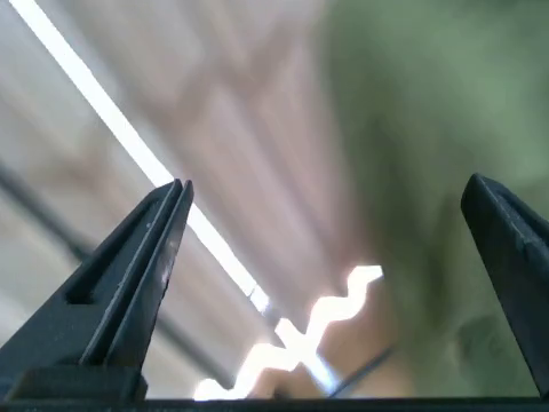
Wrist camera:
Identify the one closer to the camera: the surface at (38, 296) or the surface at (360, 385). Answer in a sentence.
Pretty sure it's the surface at (38, 296).

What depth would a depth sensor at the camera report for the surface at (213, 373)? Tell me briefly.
Roughly 105.3 cm.

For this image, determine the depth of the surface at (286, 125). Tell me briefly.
Close to 75.8 cm.

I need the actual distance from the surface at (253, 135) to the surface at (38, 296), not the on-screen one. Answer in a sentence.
I'd say 52.8 cm.

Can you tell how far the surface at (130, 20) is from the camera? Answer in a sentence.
The surface at (130, 20) sits about 58.4 cm away.

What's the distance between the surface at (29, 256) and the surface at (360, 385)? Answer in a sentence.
The distance is about 84.6 cm.

